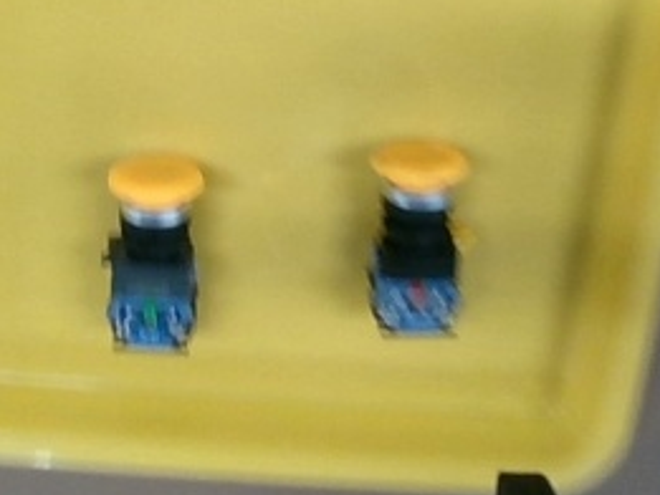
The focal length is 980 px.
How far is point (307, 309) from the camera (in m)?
0.436
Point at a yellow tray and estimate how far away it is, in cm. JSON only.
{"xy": [72, 8], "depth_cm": 39.3}
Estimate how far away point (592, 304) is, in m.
0.431
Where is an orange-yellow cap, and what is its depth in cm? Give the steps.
Position in the image: (152, 180)
Opposite edges: (110, 183), (203, 183)
Span in pixels = 203 - 110 = 93 px
Physical span ≈ 3.8 cm
Depth = focal length × physical span / span in pixels = 980 × 3.8 / 93 = 40.0 cm
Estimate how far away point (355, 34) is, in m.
0.398
